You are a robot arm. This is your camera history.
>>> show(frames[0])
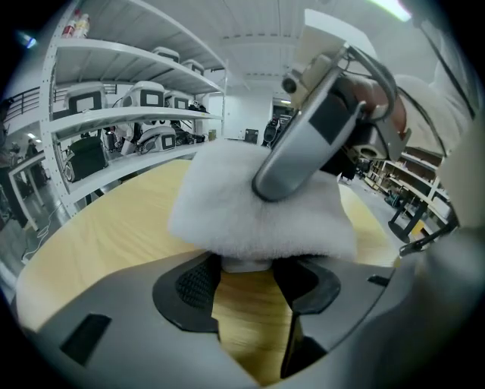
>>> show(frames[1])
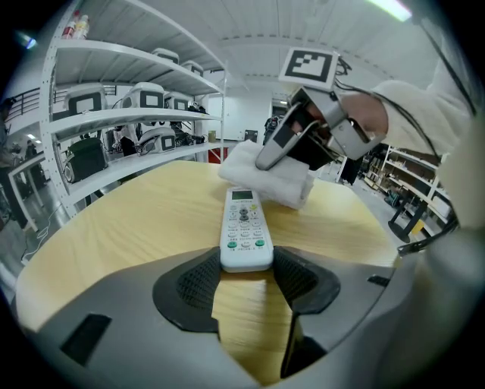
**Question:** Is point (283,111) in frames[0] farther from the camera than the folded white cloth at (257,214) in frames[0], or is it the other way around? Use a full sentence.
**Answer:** Of point (283,111) in frames[0] and the folded white cloth at (257,214) in frames[0], the one with the larger depth is point (283,111) in frames[0].

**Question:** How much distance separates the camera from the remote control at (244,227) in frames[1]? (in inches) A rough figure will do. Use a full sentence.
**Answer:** Measured from the camera, the remote control at (244,227) in frames[1] is 4 inches away.

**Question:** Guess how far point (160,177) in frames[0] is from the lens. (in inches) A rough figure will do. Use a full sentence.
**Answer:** Measured from the camera, point (160,177) in frames[0] is 10 inches away.

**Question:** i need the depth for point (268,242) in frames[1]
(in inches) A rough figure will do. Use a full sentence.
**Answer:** Relative to the camera, point (268,242) in frames[1] sits at a depth of 4 inches.

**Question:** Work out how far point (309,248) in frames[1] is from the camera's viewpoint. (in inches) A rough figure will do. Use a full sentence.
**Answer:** Along the camera's viewing axis, point (309,248) in frames[1] is 5 inches out.

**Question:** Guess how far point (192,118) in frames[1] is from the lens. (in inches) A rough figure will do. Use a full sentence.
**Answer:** Seen from the camera, point (192,118) in frames[1] lies at a depth of 48 inches.

